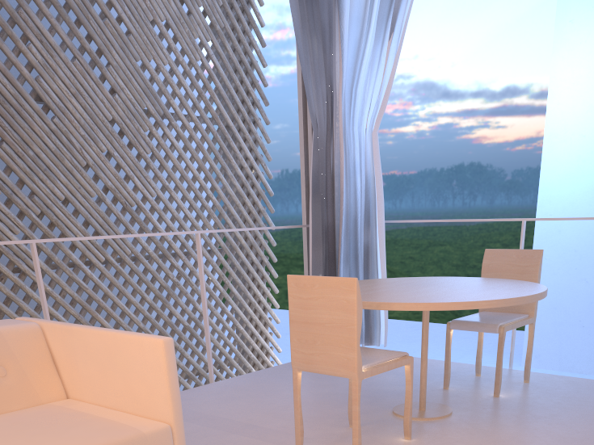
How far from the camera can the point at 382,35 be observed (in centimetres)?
255

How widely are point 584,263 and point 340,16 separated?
6443 mm

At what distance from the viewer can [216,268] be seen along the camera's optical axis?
4.79m

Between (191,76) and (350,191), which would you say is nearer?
(350,191)

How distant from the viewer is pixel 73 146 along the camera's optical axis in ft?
13.0

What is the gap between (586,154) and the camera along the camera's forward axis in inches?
325

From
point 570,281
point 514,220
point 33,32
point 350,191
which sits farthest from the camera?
point 570,281

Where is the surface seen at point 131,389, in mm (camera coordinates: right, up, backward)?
(-303, -283, -1207)

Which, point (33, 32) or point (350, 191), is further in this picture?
point (33, 32)

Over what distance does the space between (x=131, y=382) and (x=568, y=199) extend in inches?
313

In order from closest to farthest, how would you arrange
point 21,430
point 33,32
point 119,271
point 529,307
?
point 21,430 → point 529,307 → point 33,32 → point 119,271

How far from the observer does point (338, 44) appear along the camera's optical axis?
8.85ft

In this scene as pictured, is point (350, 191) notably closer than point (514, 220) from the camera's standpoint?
No

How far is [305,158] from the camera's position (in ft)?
9.09

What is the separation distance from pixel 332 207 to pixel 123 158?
1.95 m

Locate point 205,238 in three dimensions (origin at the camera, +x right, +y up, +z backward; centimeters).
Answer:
(-60, -11, -472)

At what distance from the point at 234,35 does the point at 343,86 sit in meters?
2.61

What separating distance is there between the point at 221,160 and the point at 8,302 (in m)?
1.81

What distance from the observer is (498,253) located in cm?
224

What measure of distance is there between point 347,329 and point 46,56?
291cm

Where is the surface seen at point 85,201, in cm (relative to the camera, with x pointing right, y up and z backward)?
(-113, 9, -396)

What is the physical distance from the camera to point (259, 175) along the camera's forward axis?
5.23 metres

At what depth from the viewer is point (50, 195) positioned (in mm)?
3789
